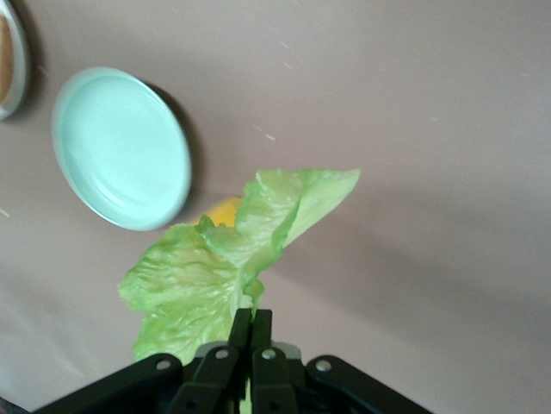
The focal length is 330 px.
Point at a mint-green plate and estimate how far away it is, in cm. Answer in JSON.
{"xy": [121, 147], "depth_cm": 43.5}
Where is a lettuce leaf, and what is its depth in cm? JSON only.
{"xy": [195, 276], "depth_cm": 16.2}
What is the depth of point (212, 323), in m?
0.159
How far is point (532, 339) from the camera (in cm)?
35.3
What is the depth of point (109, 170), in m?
0.454
